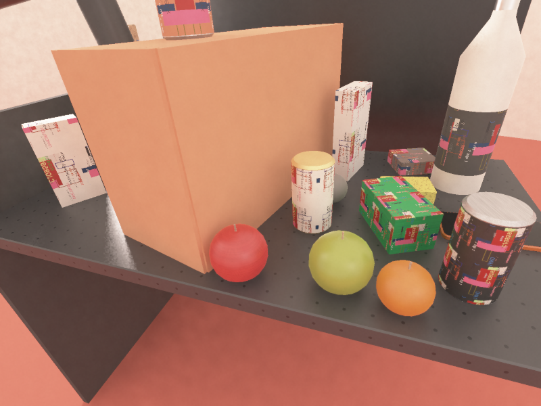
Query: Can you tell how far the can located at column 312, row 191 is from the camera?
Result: 447 mm
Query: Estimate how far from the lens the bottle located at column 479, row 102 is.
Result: 484 mm
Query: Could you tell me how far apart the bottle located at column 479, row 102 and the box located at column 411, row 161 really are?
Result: 172 mm
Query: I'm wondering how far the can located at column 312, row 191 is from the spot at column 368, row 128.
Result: 588 mm
